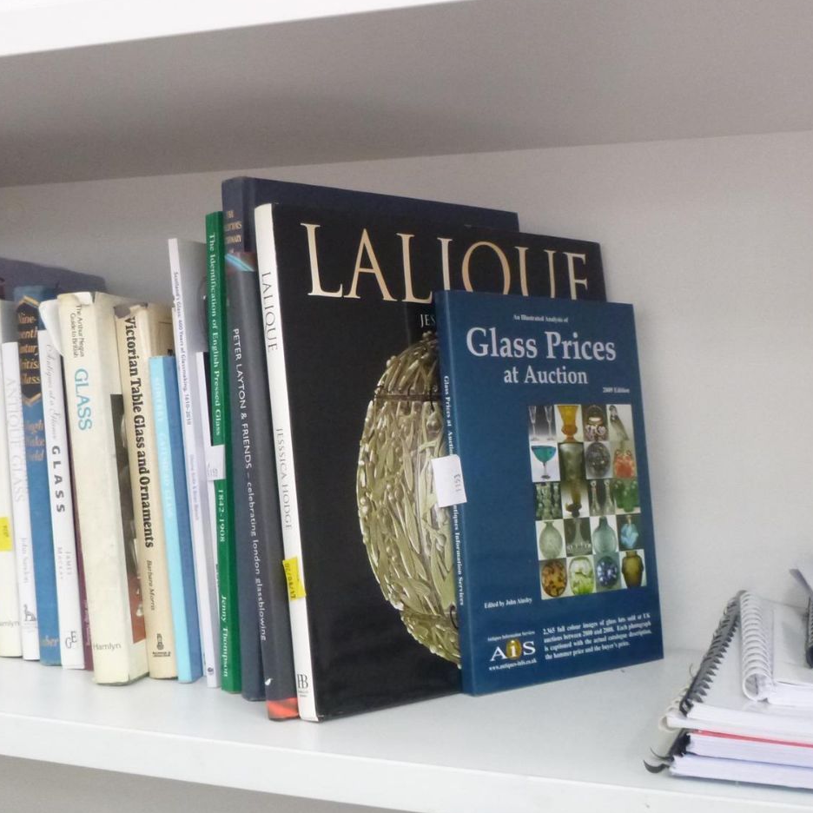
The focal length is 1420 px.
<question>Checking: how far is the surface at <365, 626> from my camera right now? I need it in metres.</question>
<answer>0.867 metres</answer>
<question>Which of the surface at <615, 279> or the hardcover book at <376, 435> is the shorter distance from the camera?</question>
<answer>The hardcover book at <376, 435></answer>
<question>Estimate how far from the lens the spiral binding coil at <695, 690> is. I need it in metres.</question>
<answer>0.780 metres</answer>
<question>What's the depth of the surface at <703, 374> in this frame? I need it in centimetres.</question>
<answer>102.9 centimetres</answer>
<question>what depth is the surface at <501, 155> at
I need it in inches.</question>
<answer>42.4 inches</answer>
